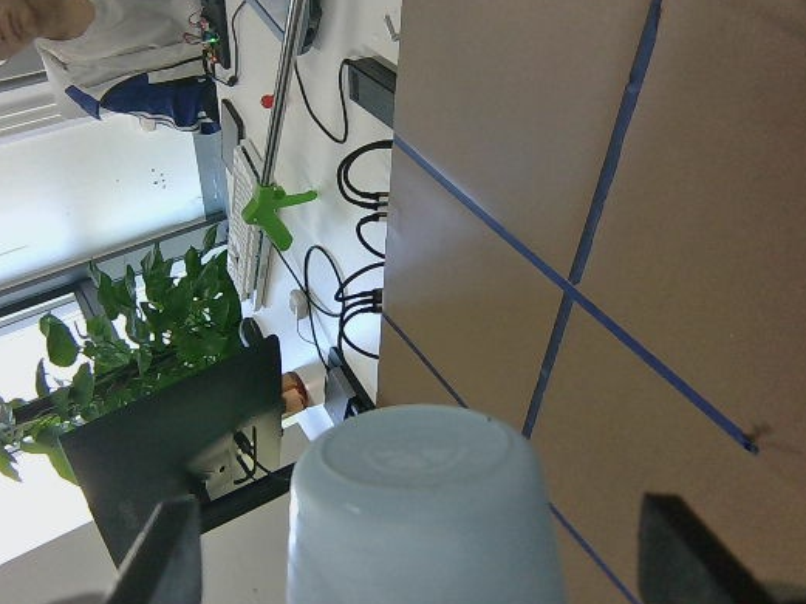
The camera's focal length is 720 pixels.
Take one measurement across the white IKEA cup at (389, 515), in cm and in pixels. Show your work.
Actual size ~ 5.7 cm
Edges: (291, 515), (549, 515)
Size in the image = 549 - 291 = 258 px
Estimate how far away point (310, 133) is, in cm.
103.2
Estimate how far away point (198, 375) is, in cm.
98.4
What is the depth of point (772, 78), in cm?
35.2
